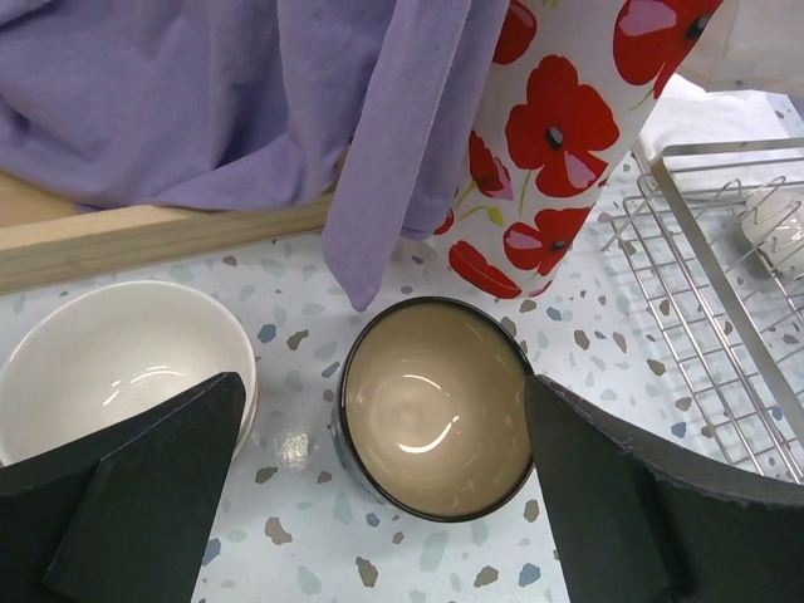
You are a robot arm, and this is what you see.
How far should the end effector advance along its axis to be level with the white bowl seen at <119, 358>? ~83 millimetres
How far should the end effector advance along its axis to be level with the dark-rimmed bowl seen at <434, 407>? ~84 millimetres
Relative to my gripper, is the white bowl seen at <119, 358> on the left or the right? left
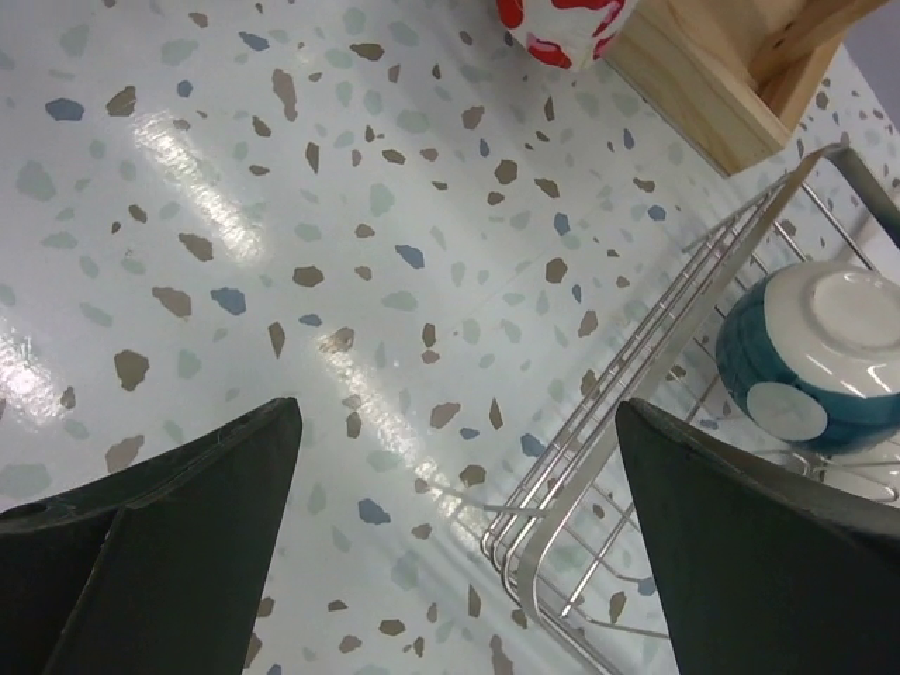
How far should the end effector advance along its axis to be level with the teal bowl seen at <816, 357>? ~97 millimetres
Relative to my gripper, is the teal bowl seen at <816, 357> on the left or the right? right
